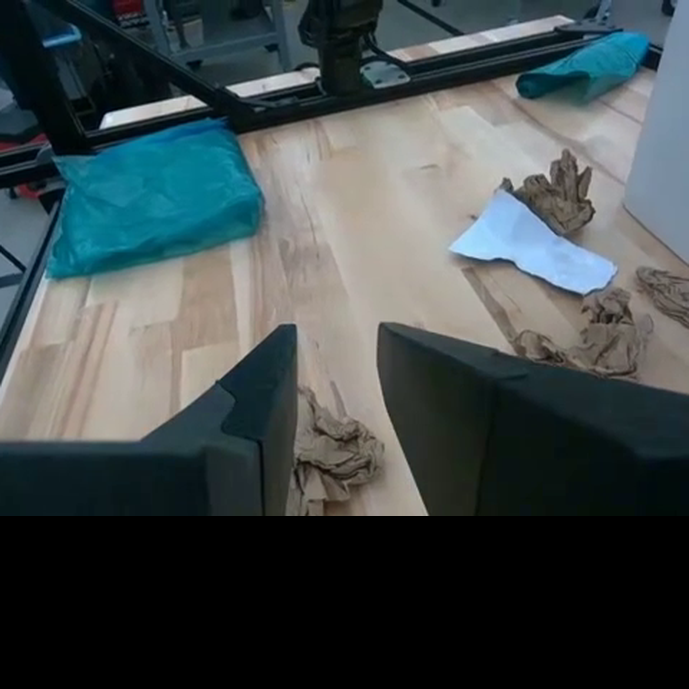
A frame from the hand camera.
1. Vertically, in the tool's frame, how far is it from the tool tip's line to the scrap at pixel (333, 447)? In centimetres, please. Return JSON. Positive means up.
{"up_cm": -12.7}
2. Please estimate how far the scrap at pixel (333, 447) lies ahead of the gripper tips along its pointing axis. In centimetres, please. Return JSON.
{"answer_cm": 10.3}
